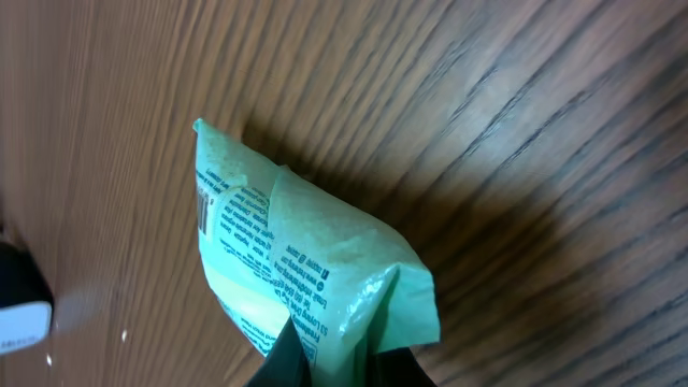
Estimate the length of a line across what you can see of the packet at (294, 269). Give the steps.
Actual span ≈ 4.8 cm
Opposite edges: (253, 343), (335, 198)
Apparent span = √((335 - 253)² + (343 - 198)²) = 167 px
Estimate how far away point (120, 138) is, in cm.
22.6
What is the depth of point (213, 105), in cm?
16.8
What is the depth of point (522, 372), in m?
0.107
